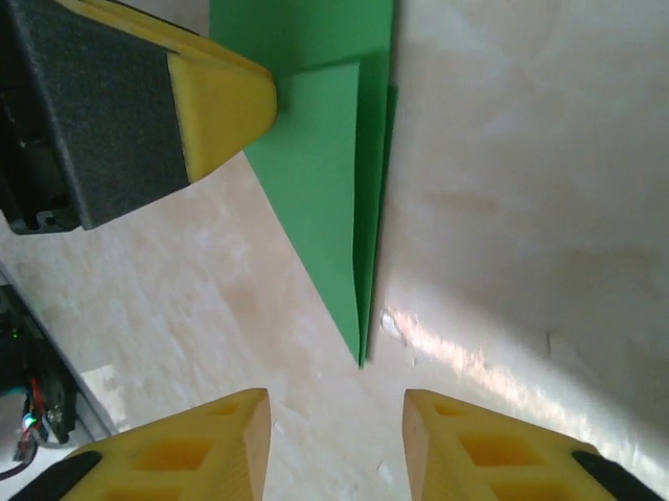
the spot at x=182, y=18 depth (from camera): 0.191 meters
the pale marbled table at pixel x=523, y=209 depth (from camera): 0.106 meters
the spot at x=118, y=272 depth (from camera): 0.268 meters
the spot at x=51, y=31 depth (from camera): 0.093 meters
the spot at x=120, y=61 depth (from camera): 0.101 meters
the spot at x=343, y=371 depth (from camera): 0.152 meters
